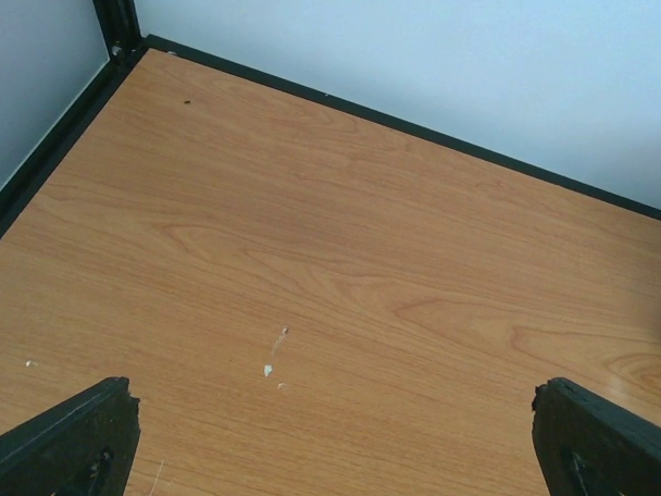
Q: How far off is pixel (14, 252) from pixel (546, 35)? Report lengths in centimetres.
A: approx. 47.7 centimetres
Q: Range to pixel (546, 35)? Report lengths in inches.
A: approx. 14.9 inches
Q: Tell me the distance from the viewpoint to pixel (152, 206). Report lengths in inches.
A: approx. 14.1 inches
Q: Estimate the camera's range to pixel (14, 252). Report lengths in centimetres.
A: approx. 31.6 centimetres
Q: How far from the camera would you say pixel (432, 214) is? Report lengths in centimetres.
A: approx. 41.8 centimetres
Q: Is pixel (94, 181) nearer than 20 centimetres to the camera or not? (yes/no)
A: no
